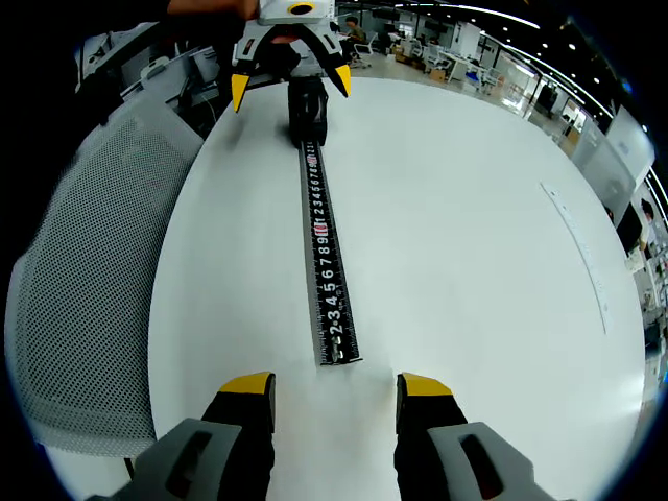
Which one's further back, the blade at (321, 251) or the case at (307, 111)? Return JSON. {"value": "case"}
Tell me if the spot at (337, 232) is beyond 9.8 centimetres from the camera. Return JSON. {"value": true}
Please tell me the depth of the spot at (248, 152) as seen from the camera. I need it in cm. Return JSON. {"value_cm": 24.3}
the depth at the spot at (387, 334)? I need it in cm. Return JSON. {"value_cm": 14.9}
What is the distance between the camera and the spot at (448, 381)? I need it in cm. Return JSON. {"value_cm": 13.1}
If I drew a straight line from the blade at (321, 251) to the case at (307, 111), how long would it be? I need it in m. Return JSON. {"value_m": 0.183}
